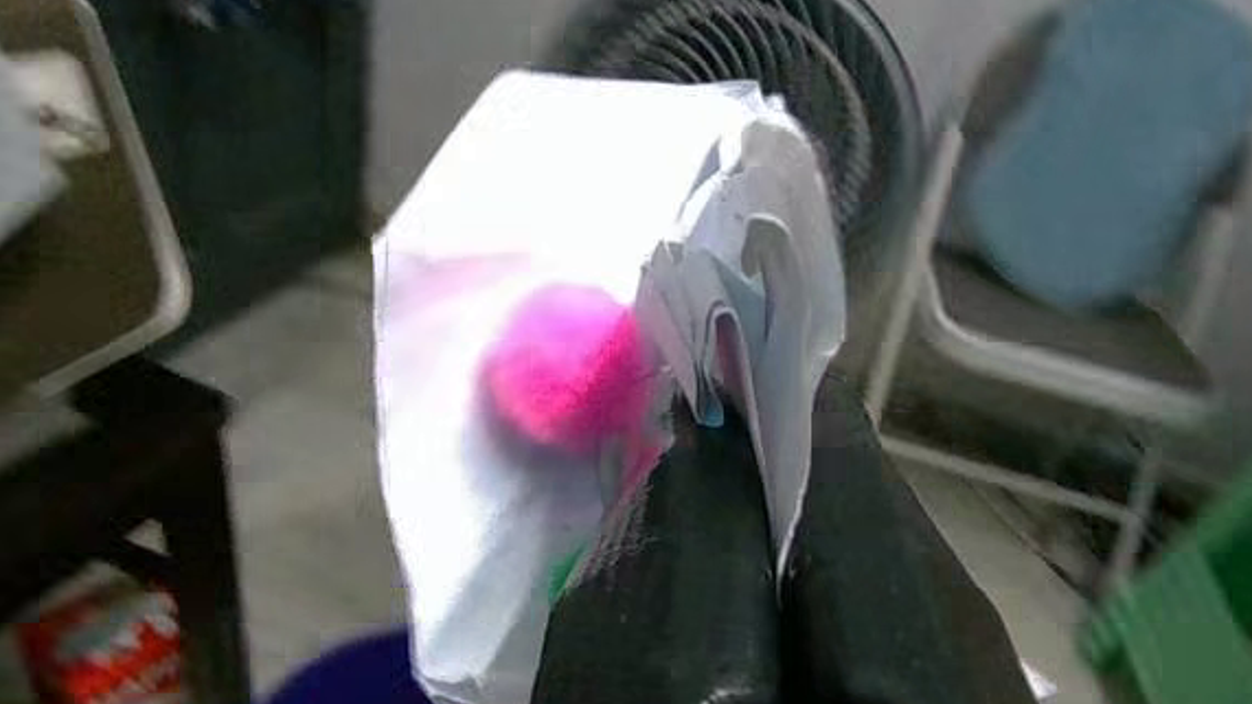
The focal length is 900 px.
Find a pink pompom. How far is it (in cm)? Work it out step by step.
Position in the image: (566, 376)
Opposite edges: (531, 436), (618, 305)
Apparent size = sqrt((618 - 531)^2 + (436 - 305)^2) = 157 px
Actual size ≈ 2.0 cm
Depth = focal length * actual size / apparent size = 900 * 2.0 / 157 = 11.5 cm
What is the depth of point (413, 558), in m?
0.112
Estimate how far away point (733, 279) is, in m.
0.092
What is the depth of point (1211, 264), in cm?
122.8
